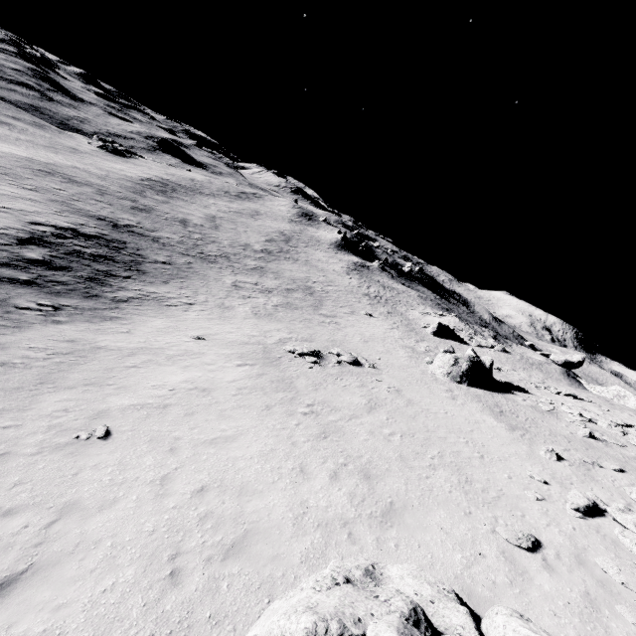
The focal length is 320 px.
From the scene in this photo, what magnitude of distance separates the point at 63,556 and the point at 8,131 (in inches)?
3869

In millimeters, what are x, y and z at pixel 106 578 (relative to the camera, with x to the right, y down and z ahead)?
(-4189, 5175, 6309)

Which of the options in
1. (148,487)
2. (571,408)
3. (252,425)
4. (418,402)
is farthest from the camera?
(571,408)

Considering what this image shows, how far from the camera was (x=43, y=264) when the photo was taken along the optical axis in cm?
2188

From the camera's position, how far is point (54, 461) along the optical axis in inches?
348

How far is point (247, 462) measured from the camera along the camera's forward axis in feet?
34.4

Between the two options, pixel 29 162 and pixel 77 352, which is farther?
pixel 29 162

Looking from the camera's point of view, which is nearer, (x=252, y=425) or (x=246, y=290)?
(x=252, y=425)

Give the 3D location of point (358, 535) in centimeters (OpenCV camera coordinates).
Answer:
(107, 576, 843)

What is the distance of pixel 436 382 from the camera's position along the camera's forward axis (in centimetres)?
2398

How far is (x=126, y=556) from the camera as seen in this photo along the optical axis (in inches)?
268

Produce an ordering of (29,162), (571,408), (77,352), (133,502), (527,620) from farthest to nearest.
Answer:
1. (29,162)
2. (571,408)
3. (77,352)
4. (133,502)
5. (527,620)

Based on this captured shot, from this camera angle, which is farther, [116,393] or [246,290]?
[246,290]

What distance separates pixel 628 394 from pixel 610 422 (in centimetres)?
2695

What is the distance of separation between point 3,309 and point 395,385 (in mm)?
21975

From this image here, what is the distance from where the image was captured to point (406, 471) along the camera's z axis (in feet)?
38.1

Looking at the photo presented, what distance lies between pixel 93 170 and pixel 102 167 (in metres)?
9.18

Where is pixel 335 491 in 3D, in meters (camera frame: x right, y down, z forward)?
(0.54, 5.38, 9.87)

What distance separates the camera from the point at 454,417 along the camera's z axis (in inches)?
690

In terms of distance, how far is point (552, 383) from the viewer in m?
38.4

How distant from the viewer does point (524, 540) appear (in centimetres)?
912

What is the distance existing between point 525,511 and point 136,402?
1452 centimetres

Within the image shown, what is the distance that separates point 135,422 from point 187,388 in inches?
133
